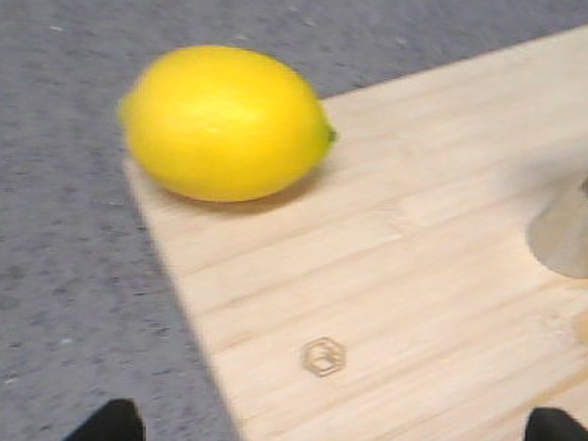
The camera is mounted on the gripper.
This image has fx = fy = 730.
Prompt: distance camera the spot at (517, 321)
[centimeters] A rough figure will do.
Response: ~30 centimeters

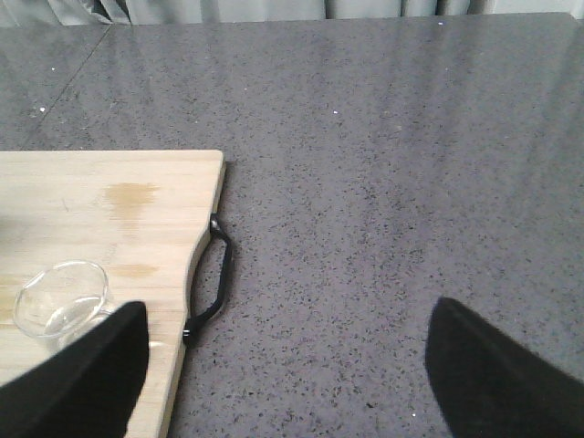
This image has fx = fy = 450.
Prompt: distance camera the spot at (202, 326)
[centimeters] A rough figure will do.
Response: ~30 centimeters

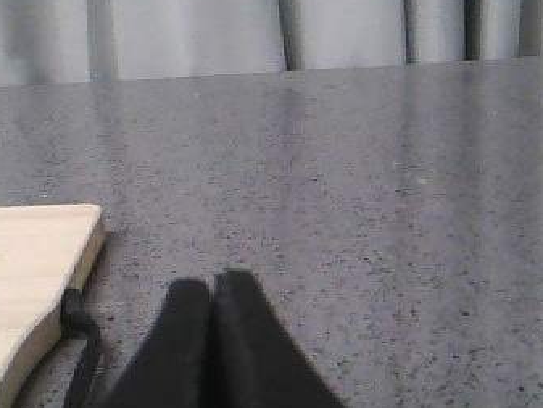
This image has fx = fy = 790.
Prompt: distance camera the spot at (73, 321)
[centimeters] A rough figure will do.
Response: ~32 centimeters

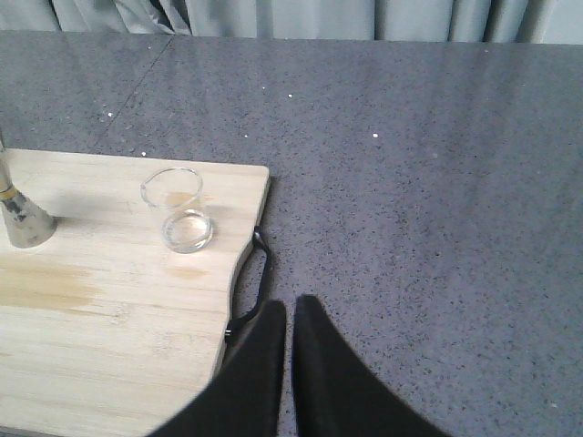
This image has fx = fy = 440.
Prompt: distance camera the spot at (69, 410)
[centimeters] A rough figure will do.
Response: ~29 centimeters

